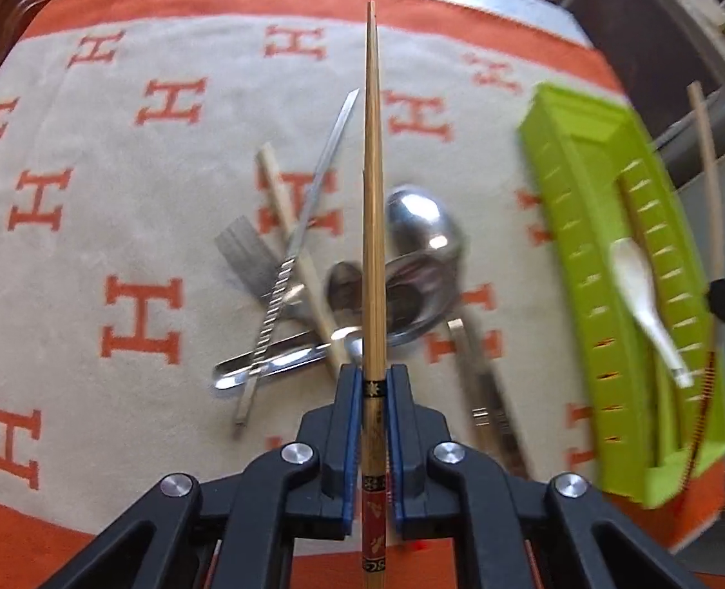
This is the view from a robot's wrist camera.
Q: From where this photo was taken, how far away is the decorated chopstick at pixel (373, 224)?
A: That's 13.1 centimeters.
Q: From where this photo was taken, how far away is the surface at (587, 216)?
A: That's 21.5 centimeters.
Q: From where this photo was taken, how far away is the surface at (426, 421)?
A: That's 9.4 centimeters.
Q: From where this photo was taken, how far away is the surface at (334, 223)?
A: That's 22.2 centimeters.
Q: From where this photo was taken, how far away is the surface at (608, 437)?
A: That's 20.1 centimeters.
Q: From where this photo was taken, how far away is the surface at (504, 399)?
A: That's 20.4 centimeters.
